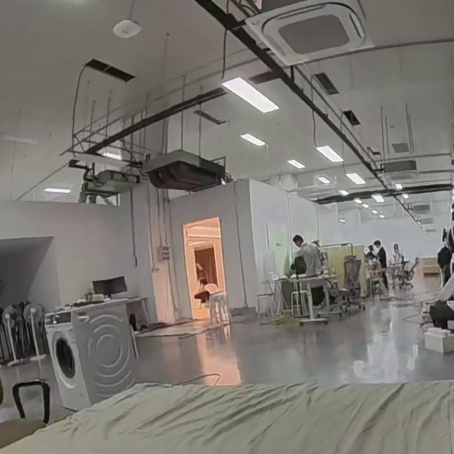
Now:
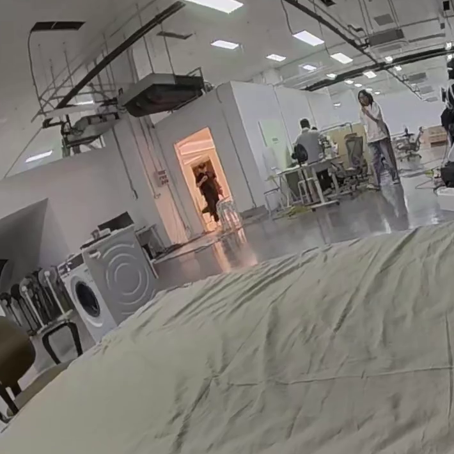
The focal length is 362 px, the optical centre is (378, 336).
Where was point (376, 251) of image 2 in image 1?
[360, 405]
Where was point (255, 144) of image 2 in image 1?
[258, 245]
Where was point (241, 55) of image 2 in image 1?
[265, 154]
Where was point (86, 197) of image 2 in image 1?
[89, 249]
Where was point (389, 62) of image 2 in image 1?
[398, 190]
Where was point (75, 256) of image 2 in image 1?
[64, 311]
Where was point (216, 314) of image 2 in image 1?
[193, 436]
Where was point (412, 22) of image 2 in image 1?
[425, 154]
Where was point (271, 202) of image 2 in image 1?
[262, 306]
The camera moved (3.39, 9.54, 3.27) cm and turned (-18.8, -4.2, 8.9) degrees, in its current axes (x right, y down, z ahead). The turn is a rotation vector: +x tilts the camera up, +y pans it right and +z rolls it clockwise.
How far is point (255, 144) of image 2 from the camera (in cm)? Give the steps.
Same point in image 1: (258, 245)
Lens distortion: too large to triangulate
Depth ≈ 639.4 cm
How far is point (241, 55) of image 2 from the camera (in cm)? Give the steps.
Same point in image 1: (265, 154)
Lens distortion: too large to triangulate
Depth ≈ 580.6 cm
